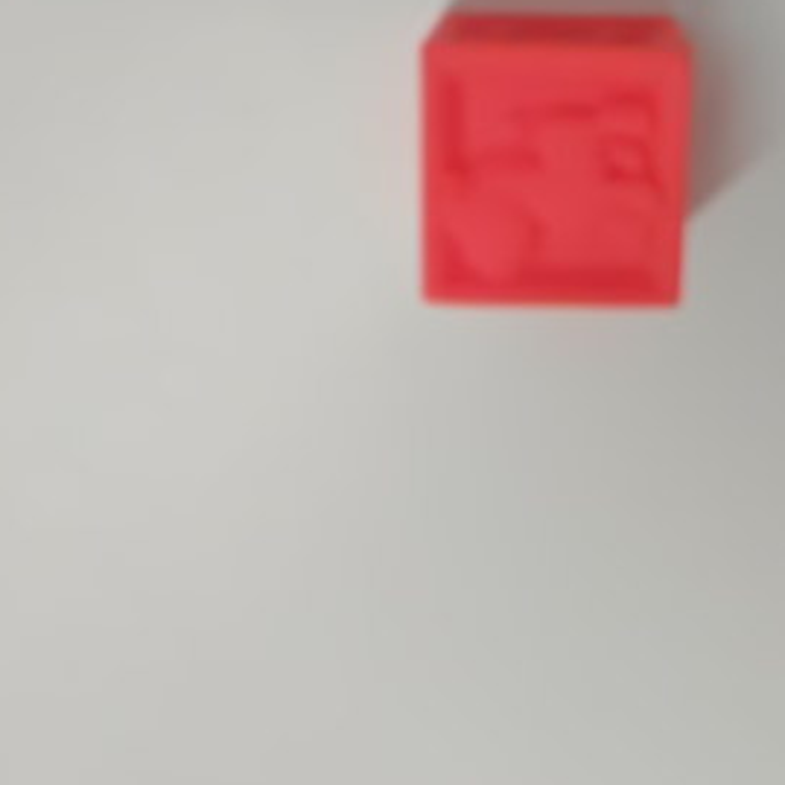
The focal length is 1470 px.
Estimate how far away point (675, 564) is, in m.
0.377
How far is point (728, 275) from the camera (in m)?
0.355
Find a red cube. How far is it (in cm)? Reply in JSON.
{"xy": [558, 118], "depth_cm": 29.6}
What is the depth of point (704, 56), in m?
0.340
